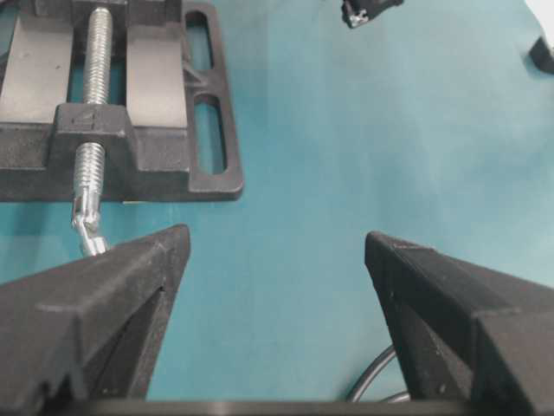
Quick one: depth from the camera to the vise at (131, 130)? About 294 millimetres
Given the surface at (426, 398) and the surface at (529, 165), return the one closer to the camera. The surface at (426, 398)
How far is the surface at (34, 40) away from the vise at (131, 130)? About 106 millimetres
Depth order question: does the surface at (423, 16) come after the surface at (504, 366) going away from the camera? Yes
